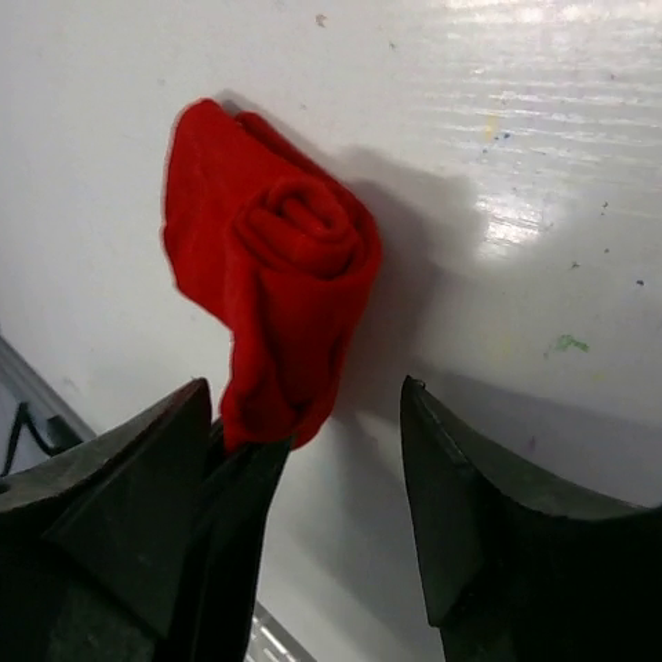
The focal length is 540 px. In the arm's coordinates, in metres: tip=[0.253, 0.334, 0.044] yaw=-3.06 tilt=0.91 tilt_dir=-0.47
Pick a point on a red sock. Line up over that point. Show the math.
Red sock: pixel (273, 247)
Where the gripper would land: (315, 389)
Gap right in the image ≈ -0.006 m
Gap up in the image ≈ 0.041 m
Image right, in the arm's axes = (cos(yaw), sin(yaw)) = (cos(-3.06), sin(-3.06)) = (-0.997, -0.082)
Image up, in the arm's axes = (-sin(yaw), cos(yaw)) = (0.082, -0.997)
Move = gap right × image right + gap up × image up = -0.006 × (-0.997, -0.082) + 0.041 × (0.082, -0.997) = (0.009, -0.040) m
Target = tip + move = (0.253, 0.334) + (0.009, -0.040) = (0.262, 0.294) m
Length of the move = √(0.009² + (-0.040)²) = 0.041 m
Lined up to begin with (within 0.02 m)? 0.041 ≥ 0.02, so no
